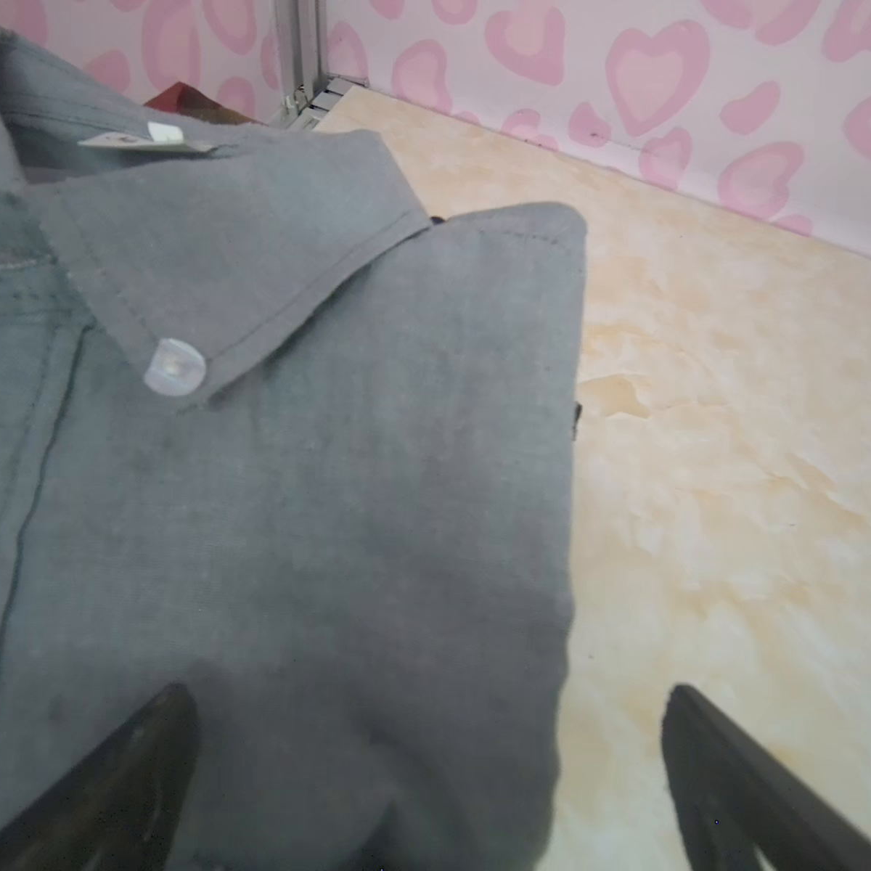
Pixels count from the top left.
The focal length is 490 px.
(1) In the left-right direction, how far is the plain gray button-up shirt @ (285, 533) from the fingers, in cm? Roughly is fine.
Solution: Left 3 centimeters
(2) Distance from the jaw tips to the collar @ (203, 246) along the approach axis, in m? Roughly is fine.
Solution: 0.07 meters
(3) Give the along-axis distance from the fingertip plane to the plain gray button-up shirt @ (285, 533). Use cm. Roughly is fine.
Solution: 3 centimeters
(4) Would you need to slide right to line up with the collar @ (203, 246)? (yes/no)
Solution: No
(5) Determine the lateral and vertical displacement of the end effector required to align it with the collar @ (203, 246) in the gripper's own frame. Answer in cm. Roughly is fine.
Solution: Left 5 centimeters, up 7 centimeters
